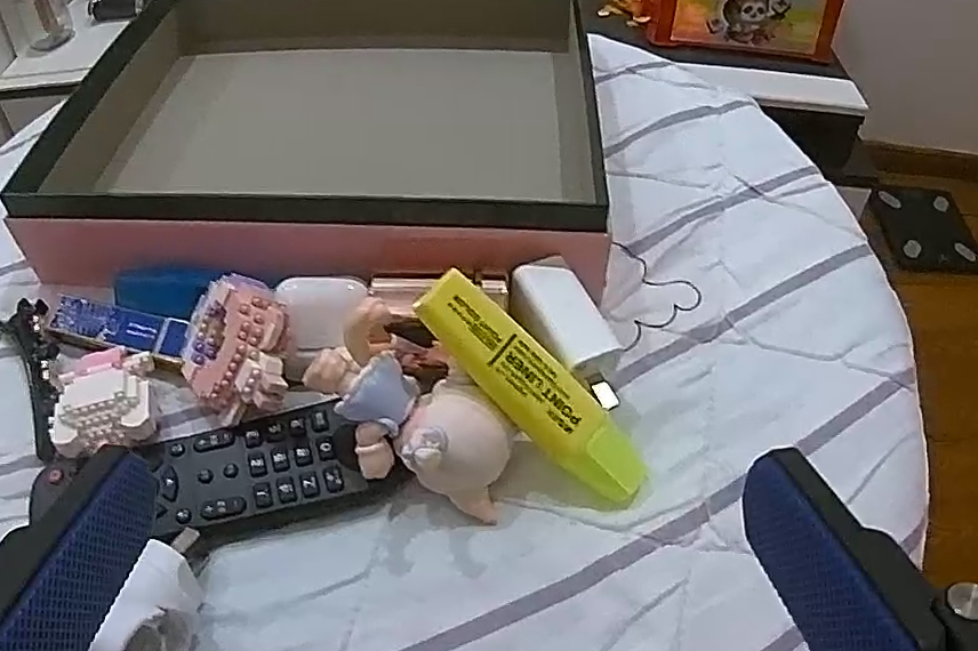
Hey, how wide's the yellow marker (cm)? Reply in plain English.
About 2.5cm, judging by the image.
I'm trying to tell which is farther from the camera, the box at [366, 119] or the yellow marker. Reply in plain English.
The box is deeper.
